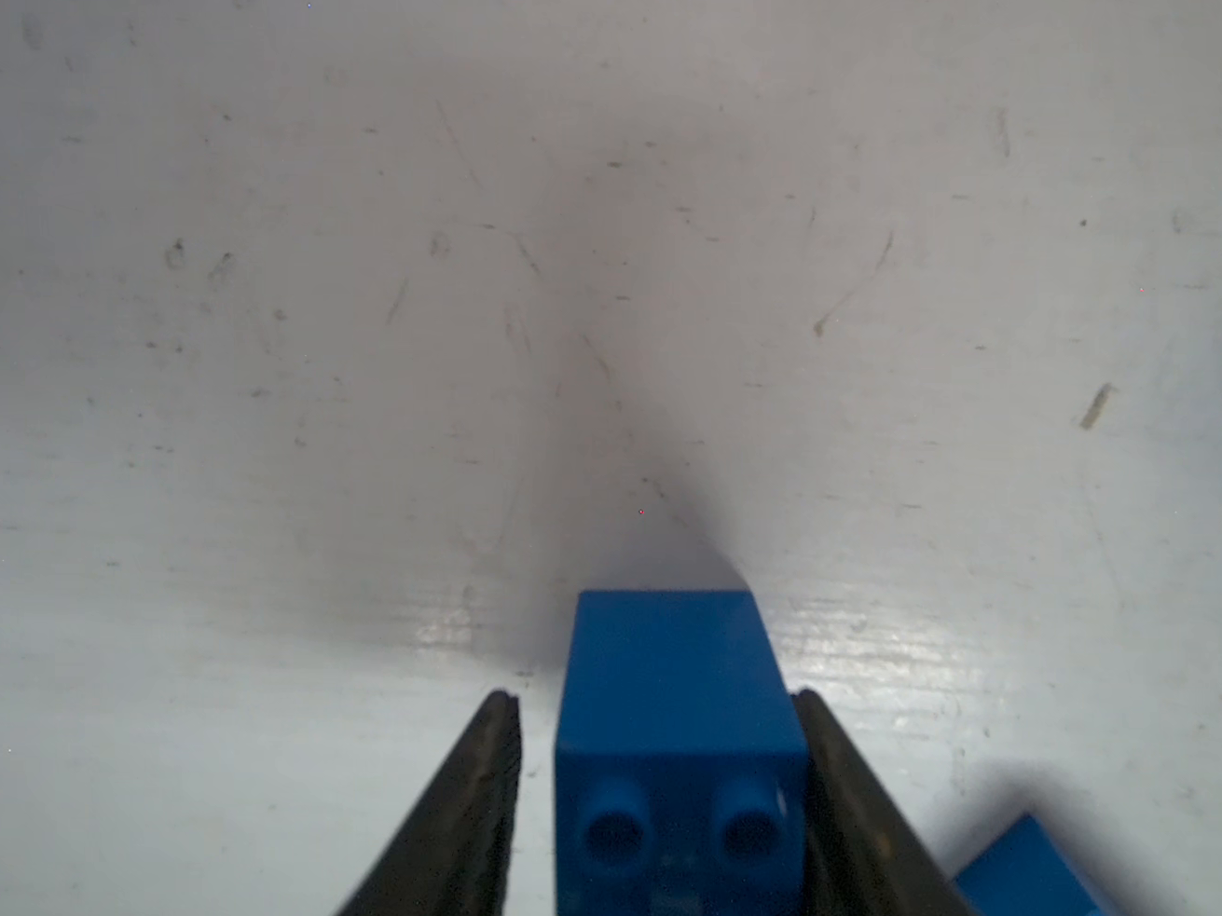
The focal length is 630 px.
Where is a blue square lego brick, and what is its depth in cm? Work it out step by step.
Location: (679, 759)
Endpoints: (555, 763), (806, 763)
Size in pixels = 806 − 555 = 251 px
Real size ≈ 3.1 cm
Depth = focal length × real size ÷ size in pixels = 630 × 3.1 ÷ 251 = 7.8 cm
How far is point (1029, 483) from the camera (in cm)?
11.0
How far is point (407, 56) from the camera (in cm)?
10.0
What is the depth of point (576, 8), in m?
0.099
